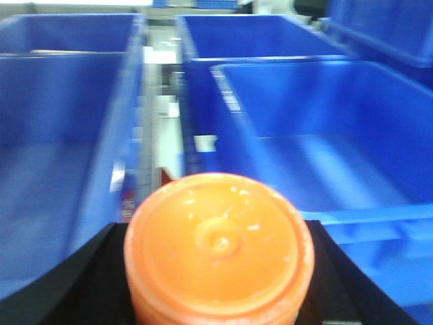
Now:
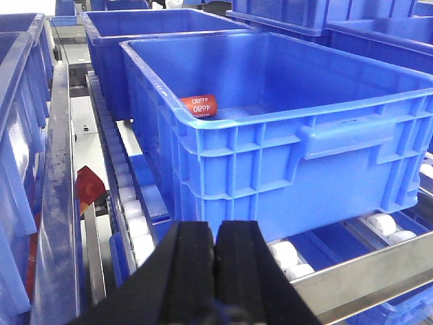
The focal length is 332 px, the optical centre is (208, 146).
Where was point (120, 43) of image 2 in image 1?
[211, 68]
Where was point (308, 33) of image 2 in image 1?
[413, 63]
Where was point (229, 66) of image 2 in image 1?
[319, 93]
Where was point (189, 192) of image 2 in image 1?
hidden
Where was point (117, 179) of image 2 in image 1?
hidden
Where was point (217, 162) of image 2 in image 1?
hidden
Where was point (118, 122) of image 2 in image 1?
[199, 138]
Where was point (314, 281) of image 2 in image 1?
out of view
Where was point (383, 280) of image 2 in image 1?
out of view
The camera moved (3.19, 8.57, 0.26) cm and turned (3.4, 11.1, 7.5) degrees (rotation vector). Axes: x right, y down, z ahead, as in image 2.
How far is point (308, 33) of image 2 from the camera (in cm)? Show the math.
Match in image 1: (413, 63)
Lens distortion: small
Without the rotation = (413, 63) rotated by (-3.4, -11.1, -7.5) degrees = (321, 71)
Parallax in y = 71 - 33 = 38 px
Pixels from centre = 71 - 146 = -75 px
Depth = (focal length · move down - pixels from centre · move ahead) / parallax = (332 · 8.57 - (-75) · 0.26) / 38 = (2845.24 - (-19.5)) / 38 = 2864.74 / 38 = 75.4 cm
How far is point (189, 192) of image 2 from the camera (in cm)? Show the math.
Match in image 1: hidden, so can't triangulate
Depth by eye ≈ 34.1 cm
